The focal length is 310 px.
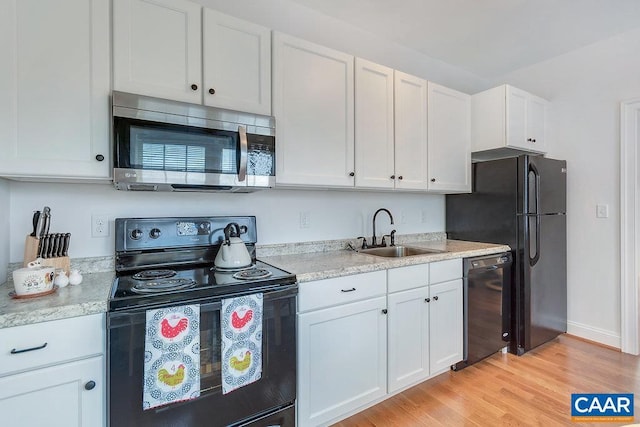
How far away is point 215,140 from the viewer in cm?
152

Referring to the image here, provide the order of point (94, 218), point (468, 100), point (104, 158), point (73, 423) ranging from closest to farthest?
point (73, 423)
point (104, 158)
point (94, 218)
point (468, 100)

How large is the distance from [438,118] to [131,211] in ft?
7.39

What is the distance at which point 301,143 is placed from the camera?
5.93 ft

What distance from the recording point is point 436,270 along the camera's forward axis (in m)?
2.05

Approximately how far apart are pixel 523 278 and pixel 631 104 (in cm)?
167

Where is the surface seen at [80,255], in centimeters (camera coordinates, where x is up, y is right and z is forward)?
(-21, -119, 154)

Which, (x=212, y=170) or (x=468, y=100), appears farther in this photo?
(x=468, y=100)

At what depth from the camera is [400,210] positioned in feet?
8.93

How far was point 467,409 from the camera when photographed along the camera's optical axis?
184cm

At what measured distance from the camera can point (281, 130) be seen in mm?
1734

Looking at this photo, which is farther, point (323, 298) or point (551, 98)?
point (551, 98)

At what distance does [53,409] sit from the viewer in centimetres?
102

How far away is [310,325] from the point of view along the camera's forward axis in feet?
5.03

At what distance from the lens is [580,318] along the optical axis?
9.32 feet

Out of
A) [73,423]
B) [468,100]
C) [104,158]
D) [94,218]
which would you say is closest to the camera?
[73,423]

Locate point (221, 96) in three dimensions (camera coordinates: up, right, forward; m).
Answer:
(0.59, -0.50, 1.56)

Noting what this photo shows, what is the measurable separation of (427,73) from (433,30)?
0.51 metres

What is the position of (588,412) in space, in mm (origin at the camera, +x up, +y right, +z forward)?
(-1172, 1582, 1825)

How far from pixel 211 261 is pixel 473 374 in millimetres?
1991

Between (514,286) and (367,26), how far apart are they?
2.40 meters

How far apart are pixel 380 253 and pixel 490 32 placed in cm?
200

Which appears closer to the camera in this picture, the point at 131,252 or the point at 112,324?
the point at 112,324
